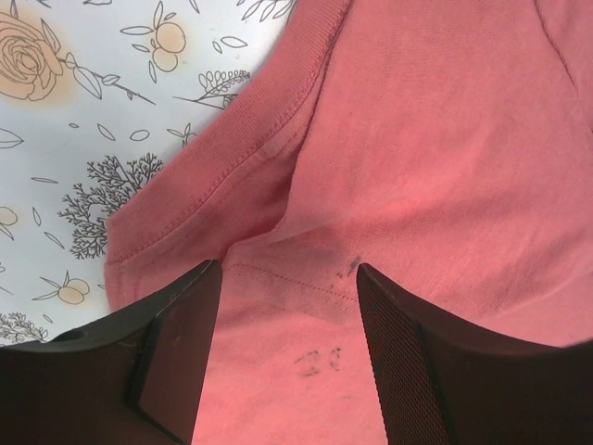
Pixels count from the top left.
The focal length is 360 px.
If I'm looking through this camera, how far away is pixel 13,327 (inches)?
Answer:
6.6 inches
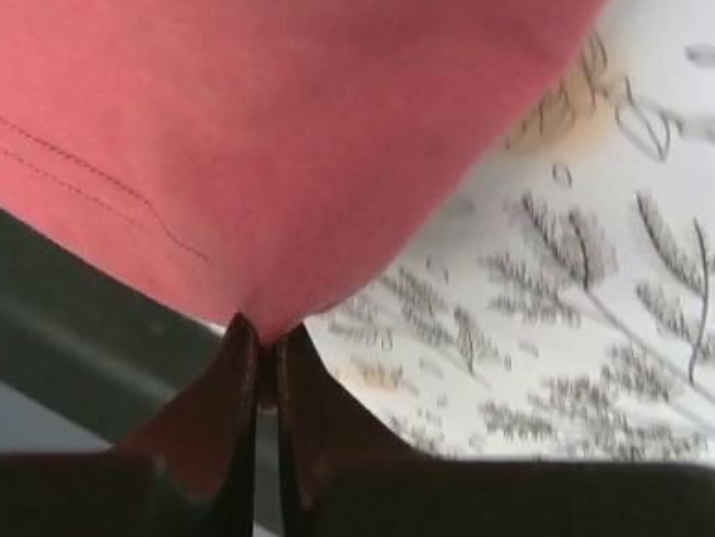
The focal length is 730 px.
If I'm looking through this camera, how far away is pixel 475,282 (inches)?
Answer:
6.2 inches
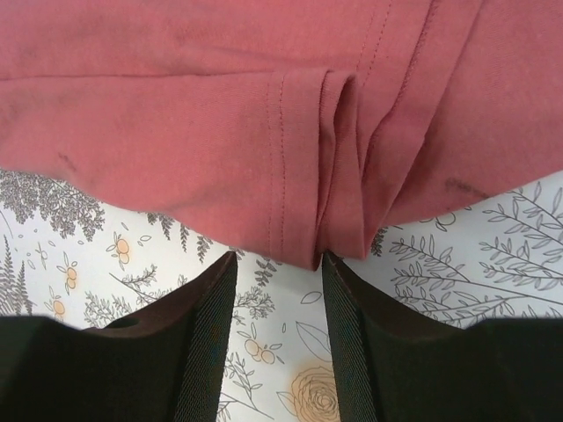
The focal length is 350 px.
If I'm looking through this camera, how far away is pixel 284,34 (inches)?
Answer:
5.4 inches
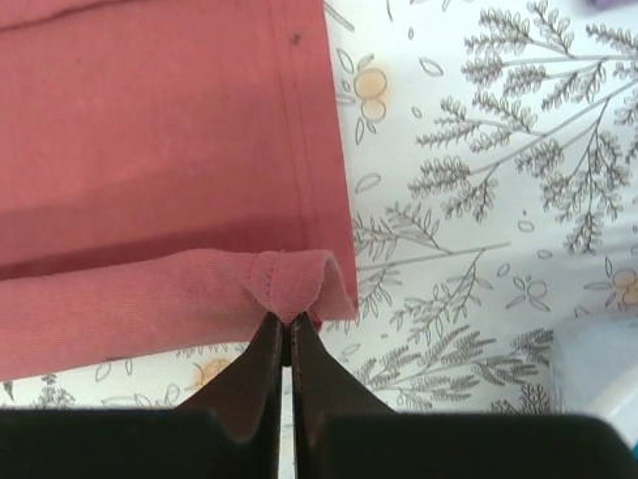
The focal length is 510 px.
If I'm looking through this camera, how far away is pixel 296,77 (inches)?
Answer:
7.9 inches
